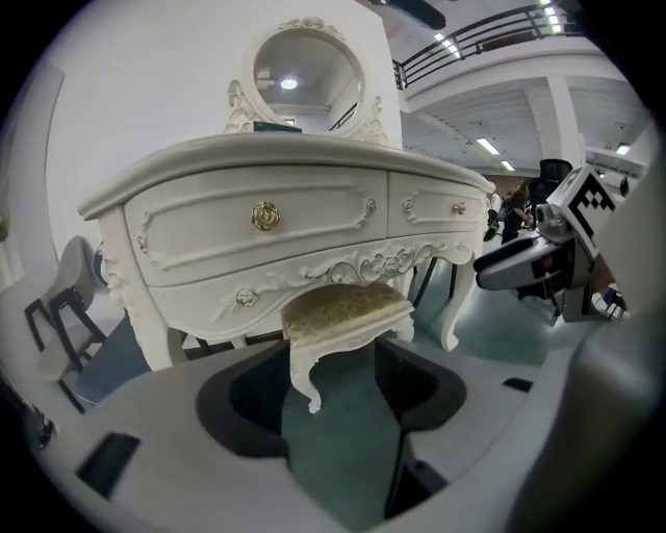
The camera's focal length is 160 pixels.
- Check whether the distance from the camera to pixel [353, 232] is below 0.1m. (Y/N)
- N
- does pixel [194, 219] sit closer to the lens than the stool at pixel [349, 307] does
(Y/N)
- Y
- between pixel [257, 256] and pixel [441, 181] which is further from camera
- pixel [441, 181]
